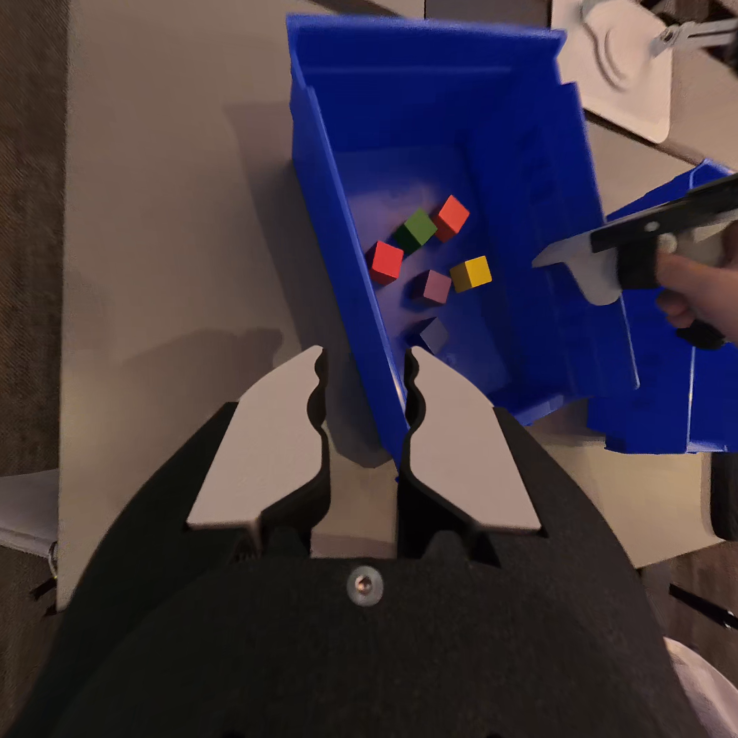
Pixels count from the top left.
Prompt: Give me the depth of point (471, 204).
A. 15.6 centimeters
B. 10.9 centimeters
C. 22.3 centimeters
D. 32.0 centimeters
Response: D

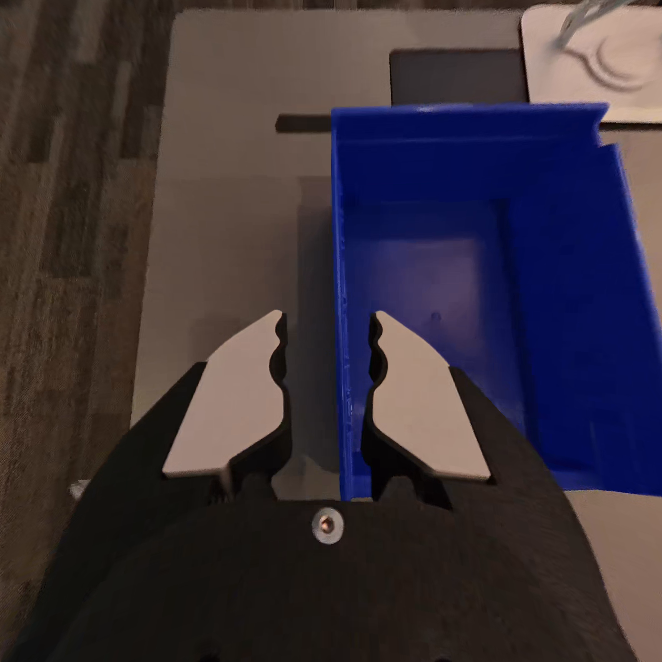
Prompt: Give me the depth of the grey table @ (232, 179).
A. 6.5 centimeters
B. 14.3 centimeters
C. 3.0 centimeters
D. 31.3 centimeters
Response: D

